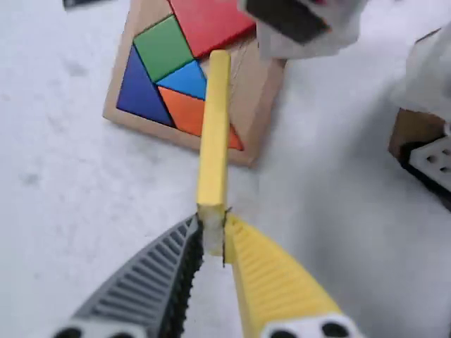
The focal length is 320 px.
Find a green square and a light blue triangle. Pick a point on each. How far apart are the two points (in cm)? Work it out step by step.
Green square: pixel (163, 47), depth ≈ 23.4 cm
Light blue triangle: pixel (184, 79), depth ≈ 23.2 cm
Difference in the image plane ≈ 2.9 cm
Depth difference = 23.4 - 23.2 = 0.2 cm
Total distance = √(difference in the image plane² + depth difference²) = √(2.9² + 0.2²) = 2.9 cm
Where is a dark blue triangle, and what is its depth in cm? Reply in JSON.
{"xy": [139, 91], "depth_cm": 24.0}
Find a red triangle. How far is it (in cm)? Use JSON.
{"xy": [208, 21], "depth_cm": 22.1}
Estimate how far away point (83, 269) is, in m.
0.272
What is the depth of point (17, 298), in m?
0.291
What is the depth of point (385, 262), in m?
0.216
